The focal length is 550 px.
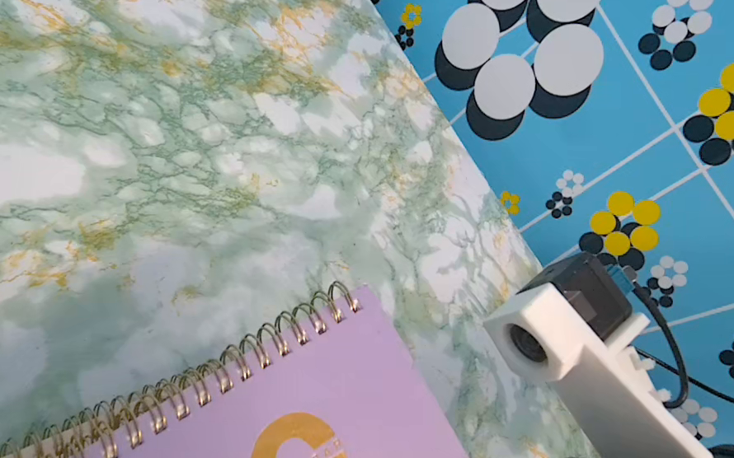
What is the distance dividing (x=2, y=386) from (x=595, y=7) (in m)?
0.727

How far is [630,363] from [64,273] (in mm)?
264

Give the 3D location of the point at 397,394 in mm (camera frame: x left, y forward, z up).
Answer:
(-10, 214, -60)

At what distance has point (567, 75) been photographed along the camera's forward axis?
29.61 inches

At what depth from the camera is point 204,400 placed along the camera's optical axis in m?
0.185

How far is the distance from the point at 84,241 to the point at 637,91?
0.650m

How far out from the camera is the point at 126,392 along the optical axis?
25.9 centimetres

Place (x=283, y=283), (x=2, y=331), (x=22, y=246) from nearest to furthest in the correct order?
(x=2, y=331), (x=22, y=246), (x=283, y=283)

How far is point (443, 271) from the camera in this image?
544 mm

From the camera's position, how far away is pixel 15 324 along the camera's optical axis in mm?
234

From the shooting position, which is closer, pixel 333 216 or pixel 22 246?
pixel 22 246

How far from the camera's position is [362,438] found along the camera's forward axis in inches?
7.99

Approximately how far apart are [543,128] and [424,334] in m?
0.407

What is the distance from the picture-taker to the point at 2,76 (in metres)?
0.294

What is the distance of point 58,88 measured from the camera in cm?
32.1

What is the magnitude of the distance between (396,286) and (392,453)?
0.272m

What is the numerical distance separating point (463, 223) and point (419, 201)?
0.232ft

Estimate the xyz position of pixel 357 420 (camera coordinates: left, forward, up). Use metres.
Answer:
(0.005, 0.204, -0.067)

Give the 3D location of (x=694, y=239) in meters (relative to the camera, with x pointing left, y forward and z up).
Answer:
(-0.367, 0.711, -0.015)

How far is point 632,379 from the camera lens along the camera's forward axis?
0.769 ft

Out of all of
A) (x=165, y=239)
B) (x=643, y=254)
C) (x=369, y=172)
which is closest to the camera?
(x=165, y=239)

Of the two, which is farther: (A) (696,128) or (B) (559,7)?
(B) (559,7)

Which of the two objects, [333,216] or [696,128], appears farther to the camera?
[696,128]
